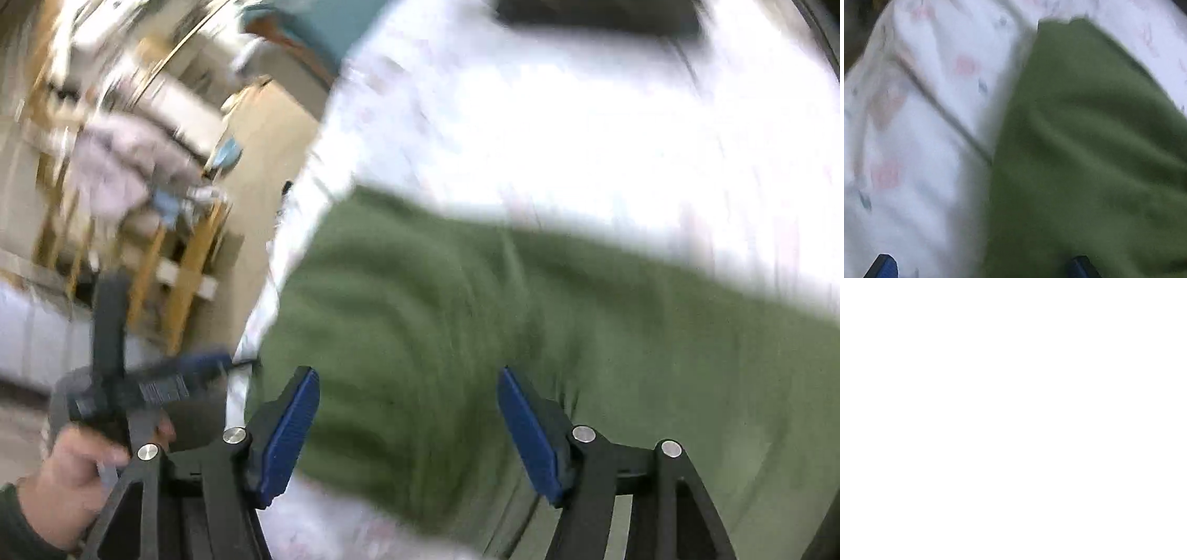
- the flowered bed at column 915, row 152 / the white floral-sheeted bed at column 910, row 178 distance: 1.6 centimeters
- pixel column 898, row 185 / pixel column 910, row 28 distance: 12.4 centimeters
- pixel column 1047, row 271 / pixel column 1120, row 0 distance: 35.5 centimeters
- pixel column 994, row 256 / pixel column 952, row 14 distance: 18.4 centimeters
- viewer distance to the flowered bed at column 915, row 152: 15.1 centimeters
- depth to the white floral-sheeted bed at column 910, row 178: 14.5 centimeters
- pixel column 1120, row 0 vs pixel column 910, row 28 nearer: Pixel column 910, row 28
- depth of pixel column 855, row 197: 13.2 centimeters
